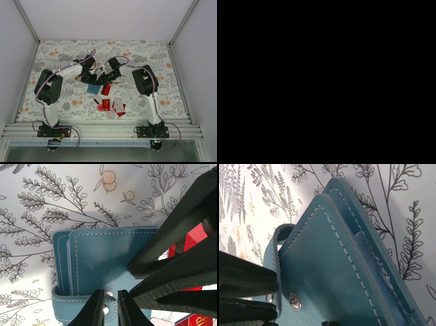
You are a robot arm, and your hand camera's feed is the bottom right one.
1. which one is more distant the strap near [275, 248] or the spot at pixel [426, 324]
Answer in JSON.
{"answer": "strap near [275, 248]"}
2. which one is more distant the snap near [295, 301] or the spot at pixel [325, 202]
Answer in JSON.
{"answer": "snap near [295, 301]"}
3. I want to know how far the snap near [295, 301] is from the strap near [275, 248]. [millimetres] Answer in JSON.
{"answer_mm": 27}
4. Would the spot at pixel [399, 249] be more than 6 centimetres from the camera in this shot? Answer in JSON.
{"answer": true}
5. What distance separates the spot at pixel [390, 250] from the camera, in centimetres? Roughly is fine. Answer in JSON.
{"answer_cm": 8}
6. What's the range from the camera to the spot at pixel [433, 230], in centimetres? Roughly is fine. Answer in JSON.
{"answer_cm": 7}
